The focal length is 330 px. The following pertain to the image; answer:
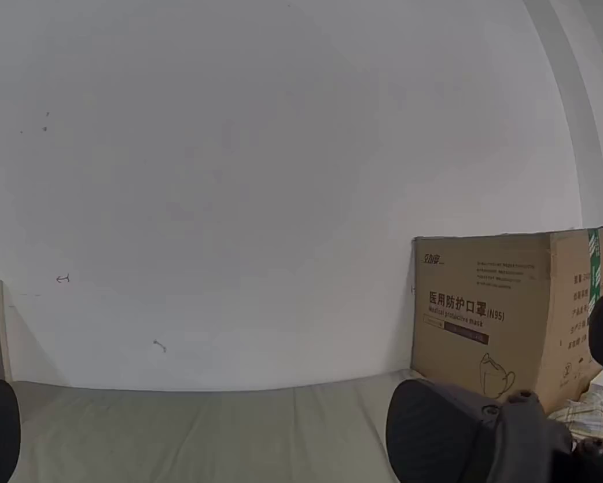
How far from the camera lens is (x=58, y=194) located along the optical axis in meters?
0.875

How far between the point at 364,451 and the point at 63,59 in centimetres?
157.6

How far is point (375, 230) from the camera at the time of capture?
116.9 cm

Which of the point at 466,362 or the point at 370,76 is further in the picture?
the point at 370,76

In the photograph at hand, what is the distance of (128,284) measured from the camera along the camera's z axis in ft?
3.090

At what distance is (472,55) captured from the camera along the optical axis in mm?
1328

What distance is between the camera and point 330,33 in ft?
3.738

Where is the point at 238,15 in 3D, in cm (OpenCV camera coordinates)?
(-18.8, -86.0, 104.6)

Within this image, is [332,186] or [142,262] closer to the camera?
[142,262]

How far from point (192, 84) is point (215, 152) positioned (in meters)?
0.264

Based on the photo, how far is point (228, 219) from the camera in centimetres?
103.0

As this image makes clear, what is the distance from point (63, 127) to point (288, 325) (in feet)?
3.426

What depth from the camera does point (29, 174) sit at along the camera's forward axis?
2.762 feet

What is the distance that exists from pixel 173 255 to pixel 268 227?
0.317 metres

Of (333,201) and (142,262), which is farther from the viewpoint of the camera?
(333,201)

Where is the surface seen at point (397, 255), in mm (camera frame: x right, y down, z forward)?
(355, 53, 1194)

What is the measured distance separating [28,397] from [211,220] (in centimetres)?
85.2

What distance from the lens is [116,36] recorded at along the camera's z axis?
36.37 inches

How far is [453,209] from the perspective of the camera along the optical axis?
4.148 ft

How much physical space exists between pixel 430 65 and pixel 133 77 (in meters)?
1.212

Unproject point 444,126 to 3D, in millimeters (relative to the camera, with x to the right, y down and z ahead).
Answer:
(617, -450, 1261)
